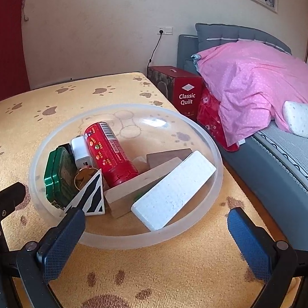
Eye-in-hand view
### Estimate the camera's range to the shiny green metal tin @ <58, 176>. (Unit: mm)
Roughly 146 mm.

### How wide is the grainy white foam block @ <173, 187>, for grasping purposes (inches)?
Roughly 1.2 in.

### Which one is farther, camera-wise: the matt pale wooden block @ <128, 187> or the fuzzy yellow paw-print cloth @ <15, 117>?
The fuzzy yellow paw-print cloth.

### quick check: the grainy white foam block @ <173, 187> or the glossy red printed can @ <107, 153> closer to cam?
The grainy white foam block.

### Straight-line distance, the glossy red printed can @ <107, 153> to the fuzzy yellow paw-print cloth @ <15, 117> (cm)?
Roughly 33.9 cm.

